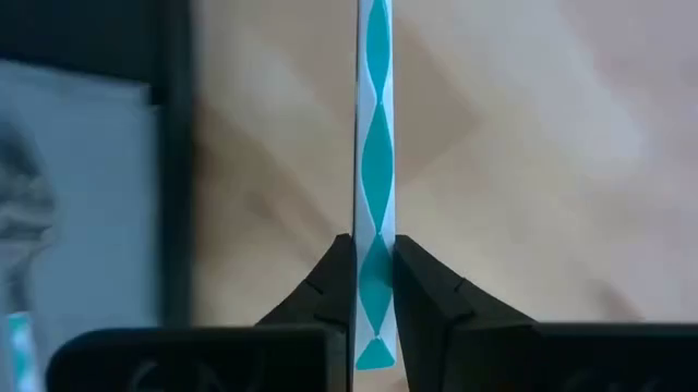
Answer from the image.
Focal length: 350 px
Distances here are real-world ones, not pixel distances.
How far does the spot at [95, 190] sit from the spot at [479, 26]? Round it. Reply in plain English.
~17 centimeters
How far away from the viewer does the spot at [479, 26] sit? Round it. Reply in plain English.
Somewhere near 13 centimeters.
From the camera, how far is the spot at [287, 231]? Round it. Reply in plain English.
Approximately 16 centimeters.
Depth estimate for the spot at [95, 190], please. Round it. Reply in plain English.
The spot at [95, 190] sits about 15 centimeters away.
